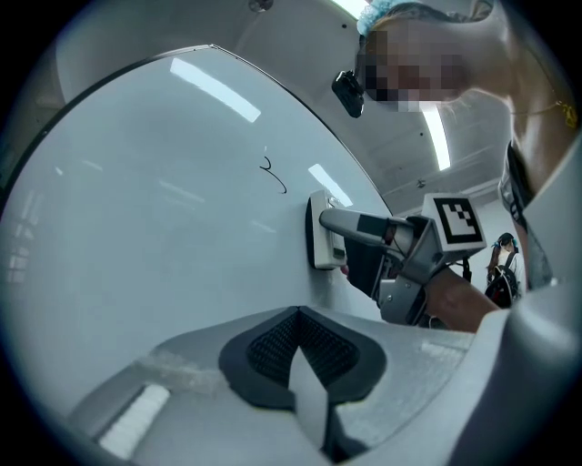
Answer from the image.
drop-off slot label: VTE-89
Can you tell how far the squiggle at (x=272, y=176) is from the camera? Approximately 18.1 centimetres
What's the camera depth reading for the spot at (x=207, y=192)? Approximately 12.0 centimetres
Roughly how much farther back than the spot at (x=320, y=327) is the spot at (x=336, y=308)? Approximately 13.0 centimetres
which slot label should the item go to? it should go to the slot labeled VTE-89.
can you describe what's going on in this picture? a person with a device strapped to their head is holding a block-shaped eraser against a big white board, using a hand-worn gripper with a black and white marker on it. there's a small dark squiggle on the board, and a dark gripper sits at the bottom of the view. another person is visible in the background on the right, under bright ceiling lights.
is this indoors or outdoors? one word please indoors
Range to the eraser at (x=323, y=231)? Approximately 17.4 centimetres
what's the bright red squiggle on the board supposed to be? the squiggle is actually dark, not red, and it's just a short curvy line.
